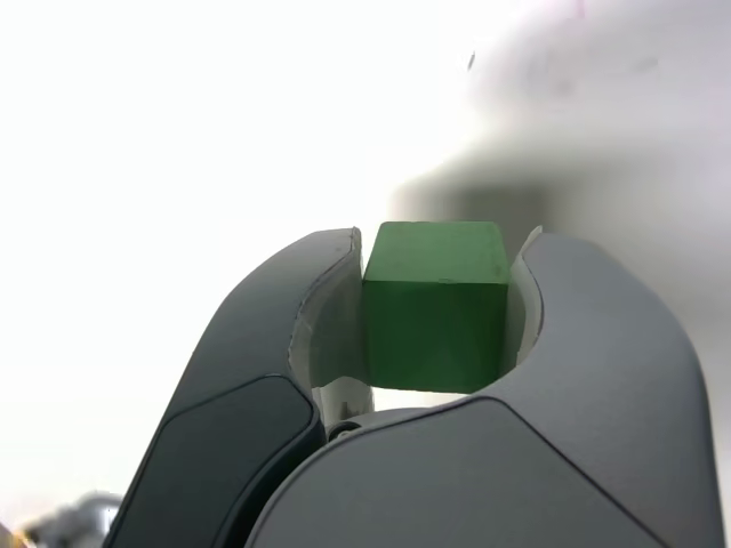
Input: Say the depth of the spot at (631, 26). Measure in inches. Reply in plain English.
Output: The distance from the camera to the spot at (631, 26) is 6.8 inches.
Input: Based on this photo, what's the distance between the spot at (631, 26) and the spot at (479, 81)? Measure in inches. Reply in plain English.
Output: Taking depth into account, the spot at (631, 26) and the spot at (479, 81) are 2.3 inches apart.
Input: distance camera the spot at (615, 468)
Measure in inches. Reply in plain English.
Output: The spot at (615, 468) is at a depth of 2.1 inches.
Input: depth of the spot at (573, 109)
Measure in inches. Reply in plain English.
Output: In camera coordinates, the spot at (573, 109) has a depth of 7.5 inches.
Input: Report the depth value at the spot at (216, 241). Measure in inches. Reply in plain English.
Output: From the lens, the spot at (216, 241) is about 10.2 inches away.
